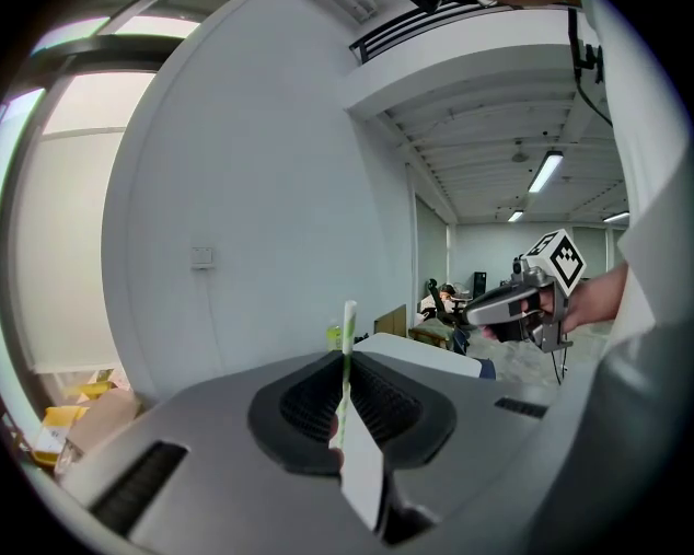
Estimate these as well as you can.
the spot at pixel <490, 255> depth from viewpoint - 166 in
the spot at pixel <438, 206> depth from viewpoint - 129 in
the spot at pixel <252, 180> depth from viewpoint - 22 in
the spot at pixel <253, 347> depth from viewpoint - 23 in
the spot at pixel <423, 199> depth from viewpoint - 108 in
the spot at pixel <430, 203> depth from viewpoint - 117 in
